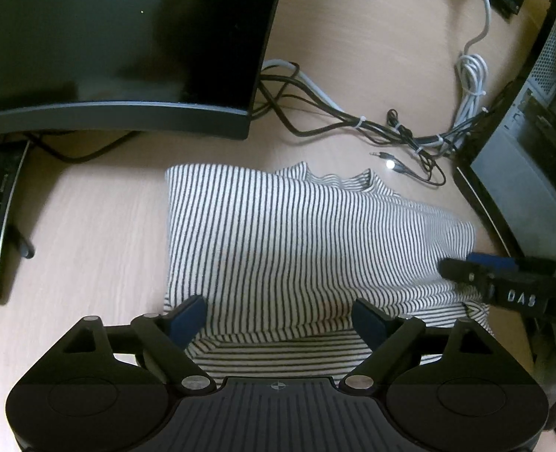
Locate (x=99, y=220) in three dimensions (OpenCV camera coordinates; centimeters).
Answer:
(-13.9, -0.6, 18.4)

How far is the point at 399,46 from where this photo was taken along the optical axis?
0.937ft

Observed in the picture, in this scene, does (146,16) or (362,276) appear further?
(362,276)

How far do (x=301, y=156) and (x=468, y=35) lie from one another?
1.042ft

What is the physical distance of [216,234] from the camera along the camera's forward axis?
0.165 m

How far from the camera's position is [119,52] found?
10.0 centimetres

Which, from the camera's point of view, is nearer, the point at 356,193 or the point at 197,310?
the point at 197,310

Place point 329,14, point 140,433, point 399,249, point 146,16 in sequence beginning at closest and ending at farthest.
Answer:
point 140,433 → point 146,16 → point 399,249 → point 329,14

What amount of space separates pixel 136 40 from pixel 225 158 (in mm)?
167

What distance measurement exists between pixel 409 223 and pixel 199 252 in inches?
6.45

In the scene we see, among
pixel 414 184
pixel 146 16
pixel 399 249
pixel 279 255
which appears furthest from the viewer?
pixel 414 184

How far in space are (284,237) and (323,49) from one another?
26.1cm

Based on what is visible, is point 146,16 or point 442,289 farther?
point 442,289

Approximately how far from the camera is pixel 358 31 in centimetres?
27.2

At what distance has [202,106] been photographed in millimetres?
128

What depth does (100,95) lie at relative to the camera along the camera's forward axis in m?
0.112

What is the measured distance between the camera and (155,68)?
0.110 meters

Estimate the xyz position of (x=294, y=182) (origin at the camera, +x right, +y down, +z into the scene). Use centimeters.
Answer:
(1.1, -3.1, 19.5)

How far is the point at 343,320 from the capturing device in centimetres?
15.9

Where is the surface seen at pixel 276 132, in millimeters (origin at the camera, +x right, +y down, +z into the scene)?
(-1, -109, 312)

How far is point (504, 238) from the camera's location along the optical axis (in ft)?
0.893

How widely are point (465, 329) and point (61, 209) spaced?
0.271 m

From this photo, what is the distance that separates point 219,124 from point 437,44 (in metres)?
0.348
